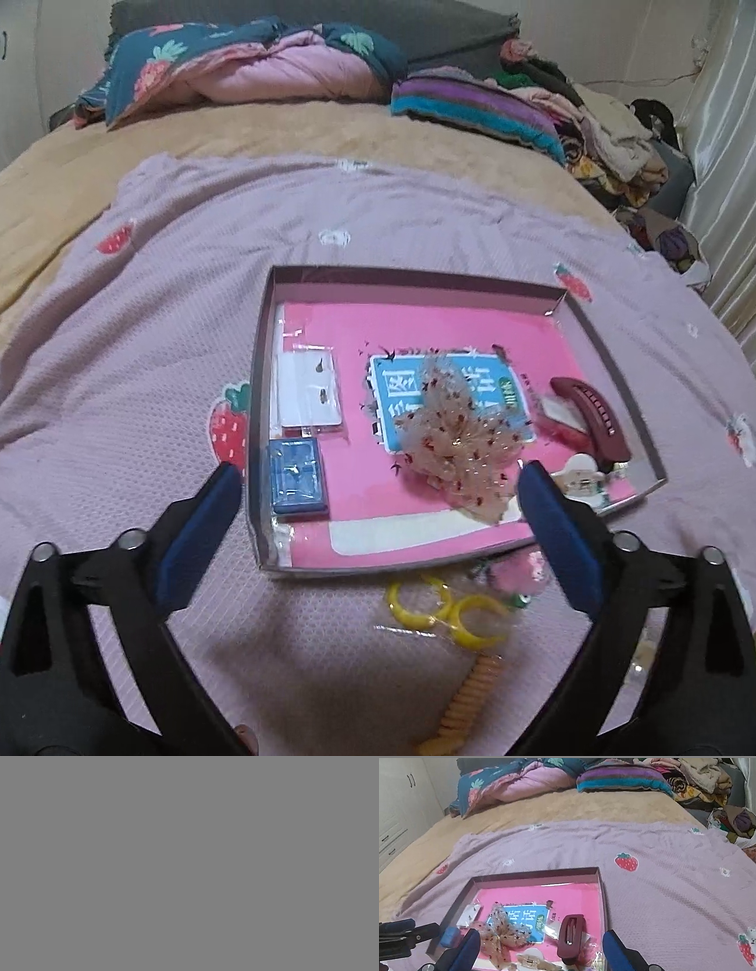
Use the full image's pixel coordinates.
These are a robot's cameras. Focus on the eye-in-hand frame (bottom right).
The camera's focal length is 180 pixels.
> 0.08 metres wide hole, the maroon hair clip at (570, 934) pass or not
Yes.
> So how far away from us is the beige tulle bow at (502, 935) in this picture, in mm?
Roughly 287 millimetres.
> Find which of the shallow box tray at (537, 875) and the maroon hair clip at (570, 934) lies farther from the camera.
The shallow box tray.
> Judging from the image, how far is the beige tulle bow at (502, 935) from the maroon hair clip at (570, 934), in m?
Roughly 0.11 metres.
